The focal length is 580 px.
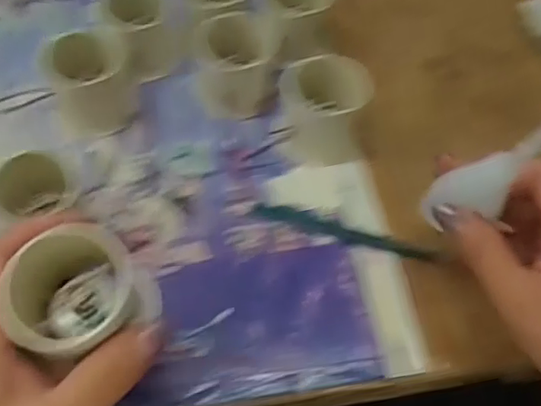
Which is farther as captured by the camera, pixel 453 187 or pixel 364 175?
pixel 364 175

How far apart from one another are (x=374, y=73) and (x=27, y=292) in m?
0.311

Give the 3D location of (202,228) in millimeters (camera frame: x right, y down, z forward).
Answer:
(-44, 17, 369)

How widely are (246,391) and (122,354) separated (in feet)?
0.339

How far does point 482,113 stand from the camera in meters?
0.438

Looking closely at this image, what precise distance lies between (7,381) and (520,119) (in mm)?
377

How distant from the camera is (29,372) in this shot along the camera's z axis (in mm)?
226

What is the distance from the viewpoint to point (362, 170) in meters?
0.396

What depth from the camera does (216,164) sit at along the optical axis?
1.299 ft

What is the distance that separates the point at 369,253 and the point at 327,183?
5.6 cm

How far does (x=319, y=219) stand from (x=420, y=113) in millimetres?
132

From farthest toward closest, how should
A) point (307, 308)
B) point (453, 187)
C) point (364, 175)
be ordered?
point (364, 175)
point (307, 308)
point (453, 187)

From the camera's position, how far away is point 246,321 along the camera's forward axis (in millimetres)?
339

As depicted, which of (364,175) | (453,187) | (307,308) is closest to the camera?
(453,187)

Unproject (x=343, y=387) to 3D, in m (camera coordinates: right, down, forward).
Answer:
(0.040, 0.102, 0.322)

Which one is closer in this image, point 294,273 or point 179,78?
point 294,273

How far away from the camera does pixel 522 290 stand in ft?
0.894

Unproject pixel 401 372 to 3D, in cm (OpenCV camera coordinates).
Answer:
(7.3, 9.4, 32.6)

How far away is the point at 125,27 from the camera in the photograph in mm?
398

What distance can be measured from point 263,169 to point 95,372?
0.655ft

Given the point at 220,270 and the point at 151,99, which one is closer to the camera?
the point at 220,270

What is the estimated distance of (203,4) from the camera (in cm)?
41.7

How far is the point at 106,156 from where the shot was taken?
0.389 meters
